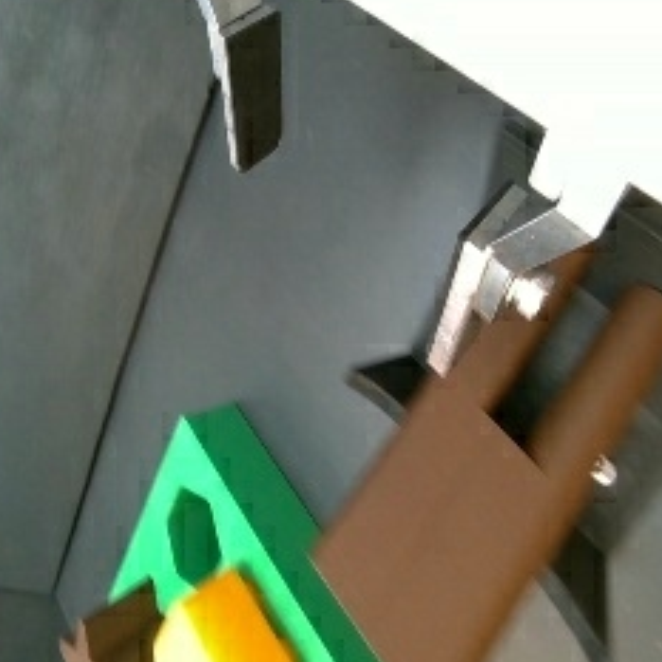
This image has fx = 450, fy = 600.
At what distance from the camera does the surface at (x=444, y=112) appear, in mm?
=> ~247mm.
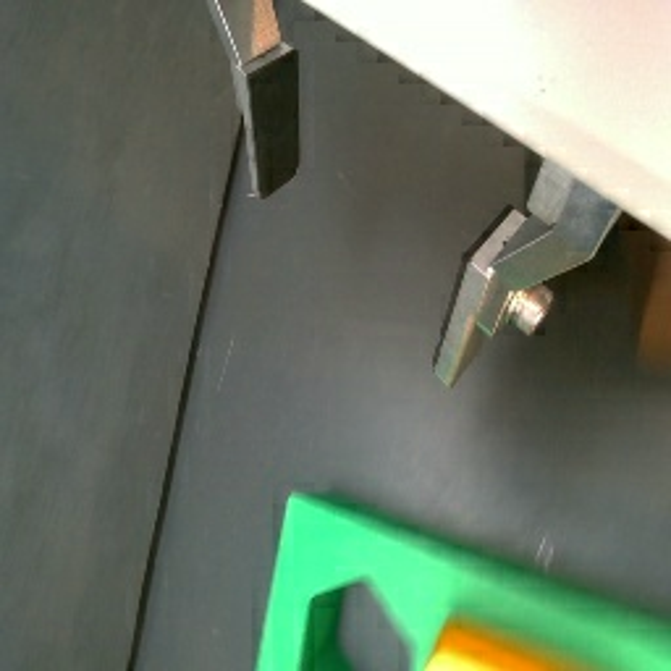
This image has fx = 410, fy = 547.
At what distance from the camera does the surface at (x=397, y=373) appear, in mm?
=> ~241mm.
